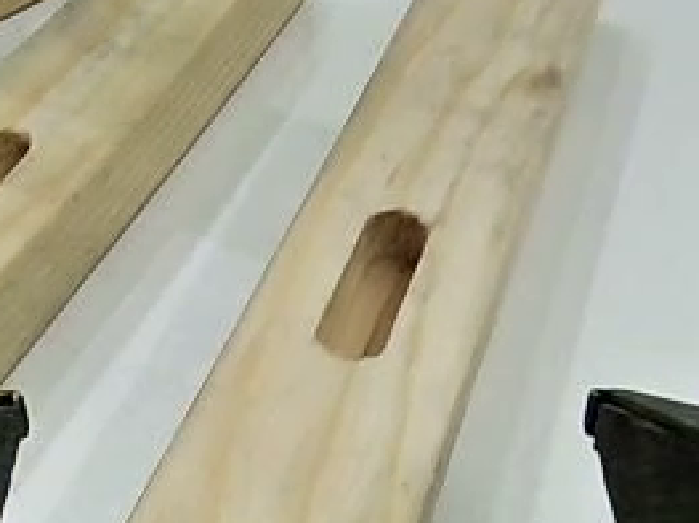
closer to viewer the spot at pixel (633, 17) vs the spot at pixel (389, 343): spot at pixel (389, 343)
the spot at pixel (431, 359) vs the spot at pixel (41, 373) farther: spot at pixel (41, 373)
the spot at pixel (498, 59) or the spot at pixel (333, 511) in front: spot at pixel (333, 511)
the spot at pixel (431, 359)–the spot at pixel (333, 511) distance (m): 0.028
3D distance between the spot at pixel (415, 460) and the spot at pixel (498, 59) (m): 0.088
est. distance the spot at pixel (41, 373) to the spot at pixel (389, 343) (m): 0.066
